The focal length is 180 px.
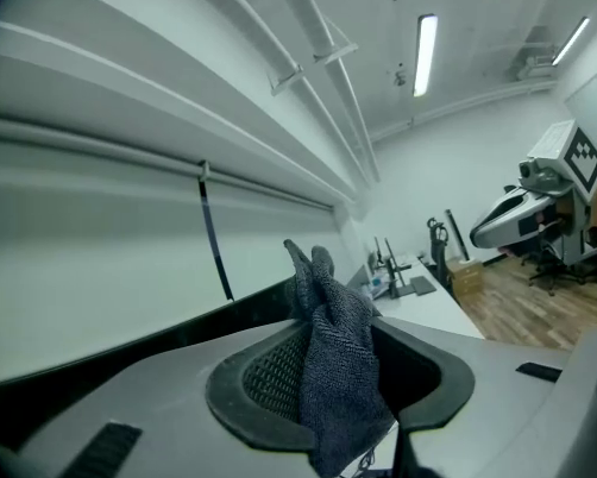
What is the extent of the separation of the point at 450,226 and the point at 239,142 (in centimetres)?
305.0

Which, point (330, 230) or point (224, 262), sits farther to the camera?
point (330, 230)

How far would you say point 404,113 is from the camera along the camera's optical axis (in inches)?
89.28

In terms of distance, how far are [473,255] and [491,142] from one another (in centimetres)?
207.8

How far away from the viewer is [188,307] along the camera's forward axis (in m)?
0.56

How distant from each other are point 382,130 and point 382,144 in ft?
0.93

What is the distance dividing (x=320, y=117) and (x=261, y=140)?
0.39 meters

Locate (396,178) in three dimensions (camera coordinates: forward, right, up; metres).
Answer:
(2.624, 1.621, 1.019)

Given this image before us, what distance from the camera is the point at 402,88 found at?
181.5cm

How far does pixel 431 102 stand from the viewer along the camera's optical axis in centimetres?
206.3

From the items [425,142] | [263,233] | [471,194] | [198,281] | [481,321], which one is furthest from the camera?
[425,142]

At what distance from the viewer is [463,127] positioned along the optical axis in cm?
198.5

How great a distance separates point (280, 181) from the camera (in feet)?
3.94

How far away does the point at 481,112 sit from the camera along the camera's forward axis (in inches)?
69.58

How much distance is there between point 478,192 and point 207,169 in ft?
11.67

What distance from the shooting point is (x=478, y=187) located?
197.1cm

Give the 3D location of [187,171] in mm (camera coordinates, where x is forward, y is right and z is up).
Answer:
(704, -482, 277)

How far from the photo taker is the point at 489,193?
1.89 meters

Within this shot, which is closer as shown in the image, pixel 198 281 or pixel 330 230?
pixel 198 281

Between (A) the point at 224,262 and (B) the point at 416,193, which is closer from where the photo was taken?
(A) the point at 224,262

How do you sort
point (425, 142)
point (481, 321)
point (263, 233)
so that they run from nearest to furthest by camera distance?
point (263, 233) → point (481, 321) → point (425, 142)

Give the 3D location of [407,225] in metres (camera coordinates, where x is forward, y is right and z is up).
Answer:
(2.584, 1.764, 0.217)

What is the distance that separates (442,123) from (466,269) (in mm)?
2545
